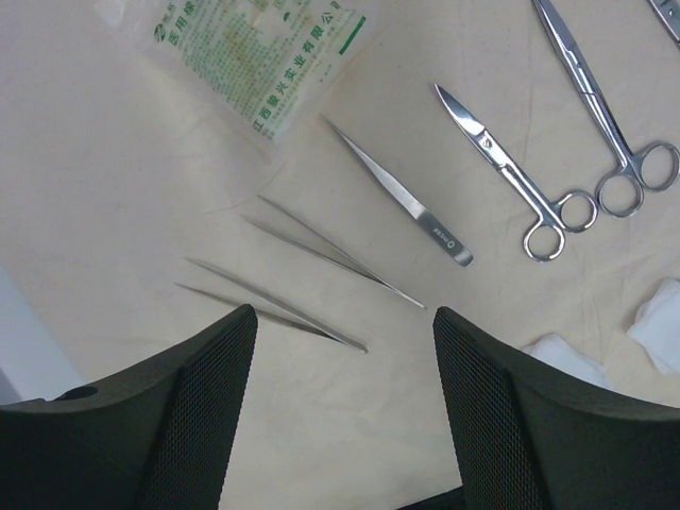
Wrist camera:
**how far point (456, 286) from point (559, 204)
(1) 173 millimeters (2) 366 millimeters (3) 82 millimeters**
(3) 82 millimeters

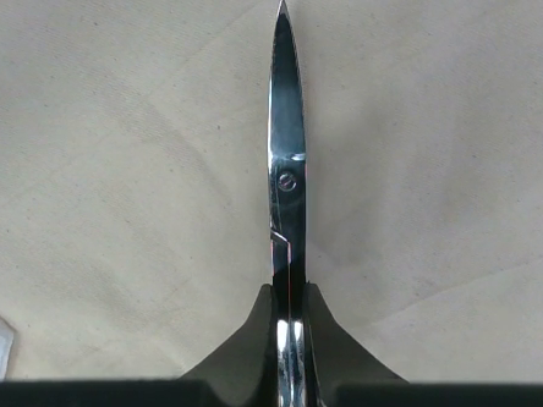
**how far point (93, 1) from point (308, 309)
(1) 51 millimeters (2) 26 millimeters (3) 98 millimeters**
(3) 98 millimeters

